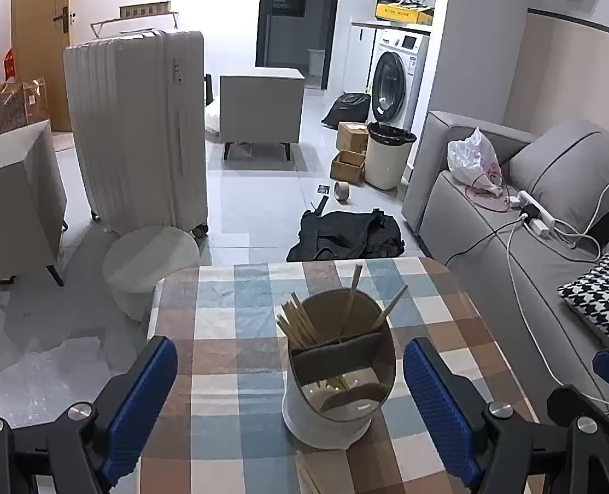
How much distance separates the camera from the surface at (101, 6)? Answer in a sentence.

Along the camera's viewing axis, the surface at (101, 6) is 180.4 cm out.

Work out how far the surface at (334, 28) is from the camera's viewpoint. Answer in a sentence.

The distance between the camera and the surface at (334, 28) comes out to 282.8 cm.

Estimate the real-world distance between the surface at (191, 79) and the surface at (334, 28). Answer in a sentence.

The straight-line distance between the surface at (191, 79) and the surface at (334, 28) is 269.3 cm.

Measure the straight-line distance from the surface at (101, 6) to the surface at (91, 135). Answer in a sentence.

As the crow flies, the surface at (101, 6) to the surface at (91, 135) is 204.4 cm.

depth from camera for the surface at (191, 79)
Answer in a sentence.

In camera coordinates, the surface at (191, 79) has a depth of 82.9 cm.

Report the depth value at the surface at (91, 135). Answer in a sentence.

The range from the camera to the surface at (91, 135) is 87.9 cm.

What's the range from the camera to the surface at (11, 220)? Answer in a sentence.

From where the picture was taken, the surface at (11, 220) is about 69.5 cm away.

